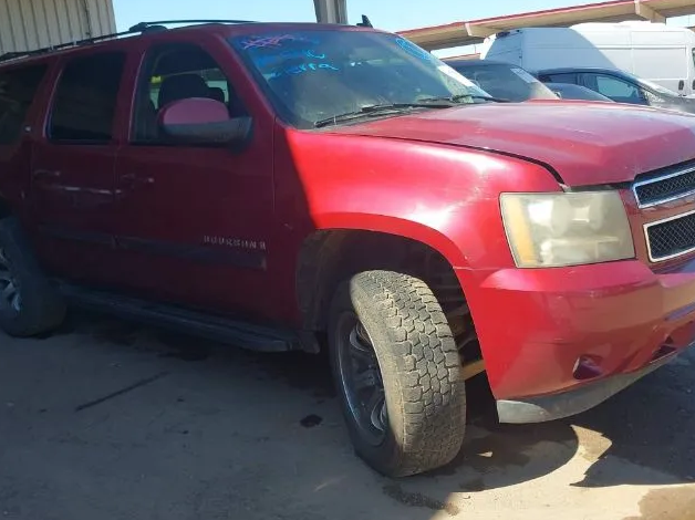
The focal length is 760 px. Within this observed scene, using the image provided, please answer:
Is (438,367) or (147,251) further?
(147,251)

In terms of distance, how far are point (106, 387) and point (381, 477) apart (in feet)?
6.43

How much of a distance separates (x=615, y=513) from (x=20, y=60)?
4.74 m

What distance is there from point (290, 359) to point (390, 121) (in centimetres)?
188

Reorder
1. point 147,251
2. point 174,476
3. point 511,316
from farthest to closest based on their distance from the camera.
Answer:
point 147,251 > point 174,476 > point 511,316

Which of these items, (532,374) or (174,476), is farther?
(174,476)

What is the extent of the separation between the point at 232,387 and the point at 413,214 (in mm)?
1958

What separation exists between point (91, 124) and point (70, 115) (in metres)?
0.29

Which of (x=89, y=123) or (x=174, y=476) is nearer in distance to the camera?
(x=174, y=476)

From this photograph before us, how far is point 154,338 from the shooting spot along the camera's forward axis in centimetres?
529

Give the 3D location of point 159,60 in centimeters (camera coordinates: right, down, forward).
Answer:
(-103, -110, 415)

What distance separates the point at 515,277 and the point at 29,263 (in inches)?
147

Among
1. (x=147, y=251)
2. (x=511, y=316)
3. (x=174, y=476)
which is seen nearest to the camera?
(x=511, y=316)

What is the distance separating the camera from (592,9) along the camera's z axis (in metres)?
27.0

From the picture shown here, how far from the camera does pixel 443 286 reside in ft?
10.8

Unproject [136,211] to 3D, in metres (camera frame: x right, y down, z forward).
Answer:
(-1.15, -0.26, 4.13)

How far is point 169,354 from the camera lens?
193 inches

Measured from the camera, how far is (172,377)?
4507 millimetres

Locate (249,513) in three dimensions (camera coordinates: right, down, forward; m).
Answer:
(-0.39, 1.02, 3.04)

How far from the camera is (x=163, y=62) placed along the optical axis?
13.6 ft

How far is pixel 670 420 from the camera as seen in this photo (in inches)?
140

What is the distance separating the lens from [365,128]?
10.6 feet

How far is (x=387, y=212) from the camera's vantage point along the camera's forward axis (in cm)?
291
